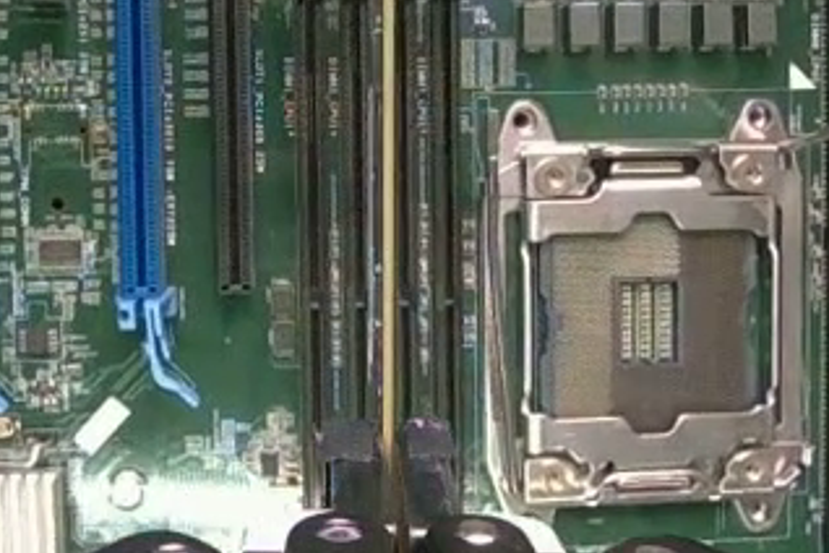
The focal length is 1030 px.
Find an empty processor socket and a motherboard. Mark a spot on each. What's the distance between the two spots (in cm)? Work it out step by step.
Empty processor socket: pixel (647, 303), depth: about 23.8 cm
Motherboard: pixel (66, 176), depth: about 23.3 cm
Difference in the image plane: about 13.7 cm
Depth difference = 23.8 - 23.3 = 0.5 cm
Straight-line distance = sqrt(difference in the image plane^2 + depth difference^2) = sqrt(13.7^2 + 0.5^2) = 13.7 cm
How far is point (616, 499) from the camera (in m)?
0.237
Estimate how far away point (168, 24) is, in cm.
23.3
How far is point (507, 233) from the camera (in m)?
0.237
